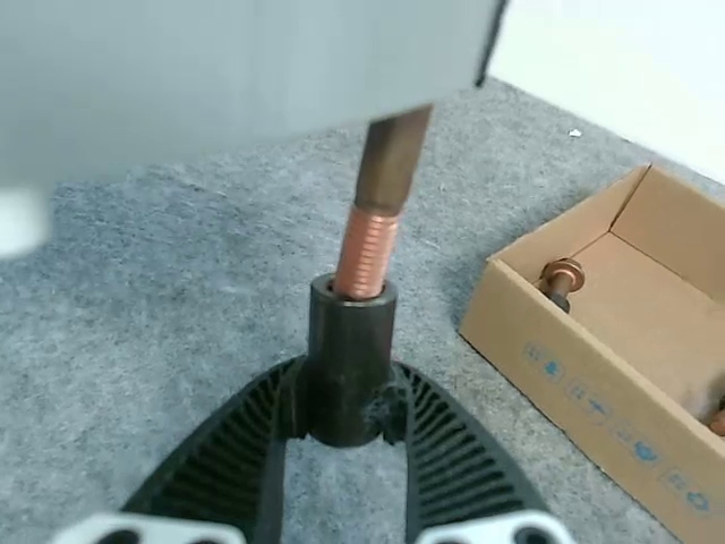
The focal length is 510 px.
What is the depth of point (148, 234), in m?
0.273
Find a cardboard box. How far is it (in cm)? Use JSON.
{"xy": [625, 371], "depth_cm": 18.5}
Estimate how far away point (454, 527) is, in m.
0.077
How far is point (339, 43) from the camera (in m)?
0.061
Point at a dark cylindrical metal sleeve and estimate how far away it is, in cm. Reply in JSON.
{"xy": [346, 371], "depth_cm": 10.5}
